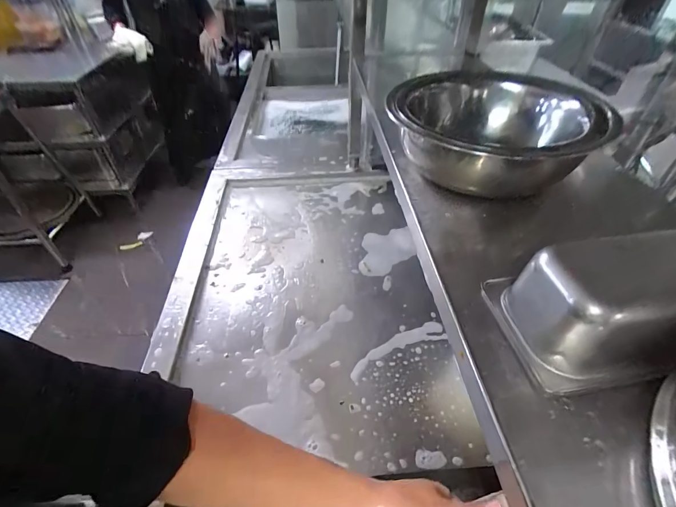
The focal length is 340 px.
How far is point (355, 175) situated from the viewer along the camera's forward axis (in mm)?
1039

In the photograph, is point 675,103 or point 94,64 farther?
point 94,64

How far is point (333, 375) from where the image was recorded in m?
0.588

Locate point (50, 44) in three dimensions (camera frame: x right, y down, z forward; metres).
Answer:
(-1.642, -1.193, 1.962)

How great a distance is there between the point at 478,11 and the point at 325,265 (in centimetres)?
70.9

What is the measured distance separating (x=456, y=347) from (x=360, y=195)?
52.7cm

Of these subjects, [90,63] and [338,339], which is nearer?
[338,339]

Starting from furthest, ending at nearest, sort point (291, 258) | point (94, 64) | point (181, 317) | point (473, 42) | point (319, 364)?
1. point (94, 64)
2. point (473, 42)
3. point (291, 258)
4. point (181, 317)
5. point (319, 364)

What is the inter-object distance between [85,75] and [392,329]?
2.216 meters

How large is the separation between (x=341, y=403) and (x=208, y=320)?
30.0 cm

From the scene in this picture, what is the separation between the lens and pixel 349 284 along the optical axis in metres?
0.738

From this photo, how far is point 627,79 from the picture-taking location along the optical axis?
0.692 meters

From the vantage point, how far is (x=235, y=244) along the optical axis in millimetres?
834

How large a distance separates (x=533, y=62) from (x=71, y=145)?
2.538m

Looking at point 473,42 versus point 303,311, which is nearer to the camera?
point 303,311

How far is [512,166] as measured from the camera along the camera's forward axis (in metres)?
0.365

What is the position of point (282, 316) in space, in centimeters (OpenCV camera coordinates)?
(-10.9, 12.4, 67.7)

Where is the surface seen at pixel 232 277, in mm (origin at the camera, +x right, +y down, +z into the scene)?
(-230, 52, 750)

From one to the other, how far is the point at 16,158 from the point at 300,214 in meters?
2.228

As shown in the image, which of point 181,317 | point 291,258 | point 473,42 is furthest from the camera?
point 473,42

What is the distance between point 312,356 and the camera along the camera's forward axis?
611mm

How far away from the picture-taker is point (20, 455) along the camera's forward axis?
10.13 inches

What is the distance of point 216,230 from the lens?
32.92 inches
